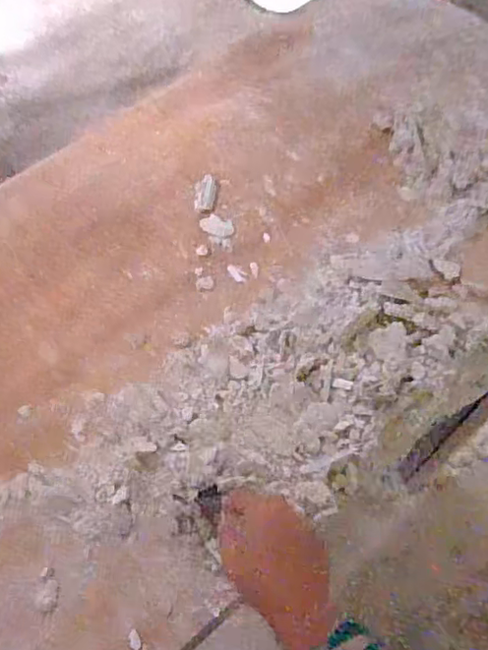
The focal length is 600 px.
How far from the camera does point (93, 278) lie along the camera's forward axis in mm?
727

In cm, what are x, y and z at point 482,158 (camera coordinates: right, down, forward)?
(30.2, -20.9, 82.8)

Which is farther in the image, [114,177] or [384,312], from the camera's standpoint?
[114,177]

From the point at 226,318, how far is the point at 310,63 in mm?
493

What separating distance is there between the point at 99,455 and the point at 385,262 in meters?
0.40

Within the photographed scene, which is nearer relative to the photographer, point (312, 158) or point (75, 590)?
point (75, 590)

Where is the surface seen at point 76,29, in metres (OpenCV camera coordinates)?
(-0.667, -1.150, 2.420)

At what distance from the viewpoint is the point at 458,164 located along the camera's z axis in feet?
2.70

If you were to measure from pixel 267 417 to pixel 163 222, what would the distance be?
0.30m

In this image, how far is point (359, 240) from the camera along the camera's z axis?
29.81 inches

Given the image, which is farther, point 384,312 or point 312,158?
point 312,158

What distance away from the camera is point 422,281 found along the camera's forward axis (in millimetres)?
723

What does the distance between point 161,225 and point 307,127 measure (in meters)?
0.26

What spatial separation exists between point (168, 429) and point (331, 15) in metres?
0.79

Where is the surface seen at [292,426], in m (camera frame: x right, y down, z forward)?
(0.049, 0.106, 0.618)

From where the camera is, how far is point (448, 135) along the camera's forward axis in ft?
2.77

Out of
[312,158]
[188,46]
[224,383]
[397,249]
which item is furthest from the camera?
[188,46]

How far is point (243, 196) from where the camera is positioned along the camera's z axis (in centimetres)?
79.4

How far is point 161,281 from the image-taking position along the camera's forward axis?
72.5 cm

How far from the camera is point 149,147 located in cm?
84.1

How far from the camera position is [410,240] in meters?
0.76

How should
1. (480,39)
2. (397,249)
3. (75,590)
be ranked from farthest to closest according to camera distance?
1. (480,39)
2. (397,249)
3. (75,590)

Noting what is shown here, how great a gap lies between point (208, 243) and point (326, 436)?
0.29 metres
